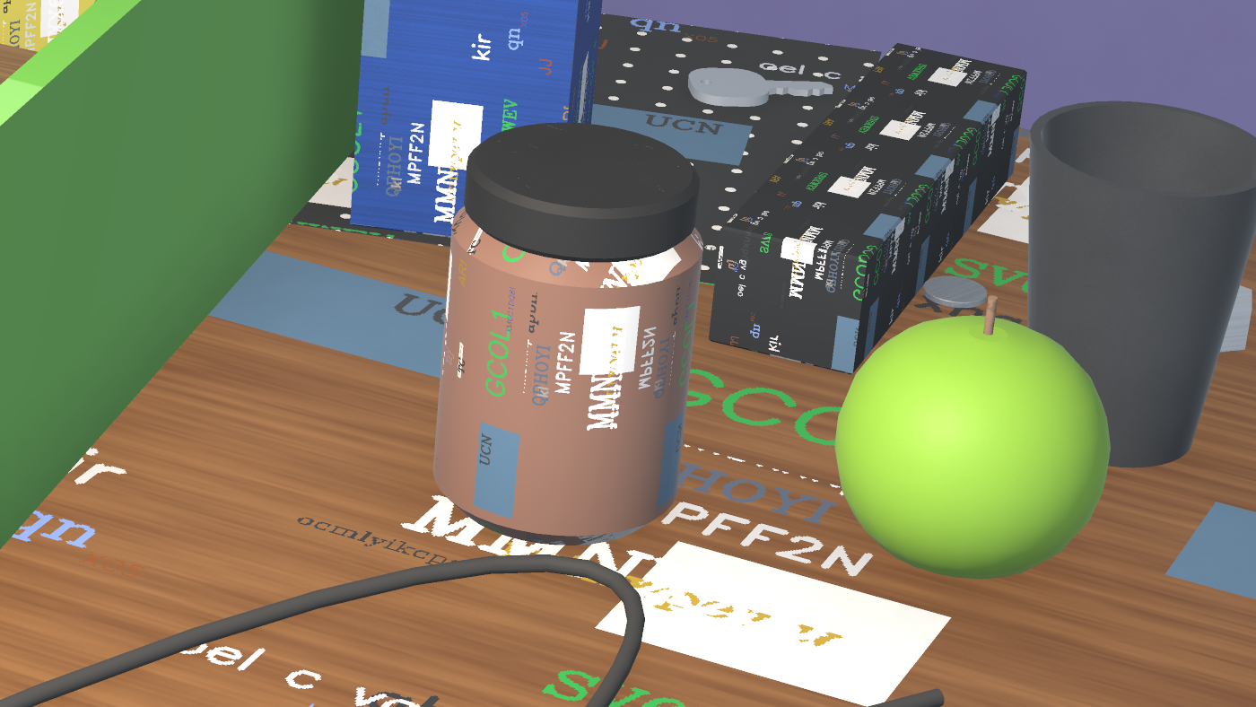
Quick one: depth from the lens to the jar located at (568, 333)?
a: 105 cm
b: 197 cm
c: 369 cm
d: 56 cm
a
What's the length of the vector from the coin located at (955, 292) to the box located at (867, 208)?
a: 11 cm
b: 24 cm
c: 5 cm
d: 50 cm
c
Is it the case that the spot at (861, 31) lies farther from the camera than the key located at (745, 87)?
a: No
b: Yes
b
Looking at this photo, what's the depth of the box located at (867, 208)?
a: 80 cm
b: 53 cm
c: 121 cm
c
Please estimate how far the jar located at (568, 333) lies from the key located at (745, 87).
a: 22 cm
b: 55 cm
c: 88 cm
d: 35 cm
d
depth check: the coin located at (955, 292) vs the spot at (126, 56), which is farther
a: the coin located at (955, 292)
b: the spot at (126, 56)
a
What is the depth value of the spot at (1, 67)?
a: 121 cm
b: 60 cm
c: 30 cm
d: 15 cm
a
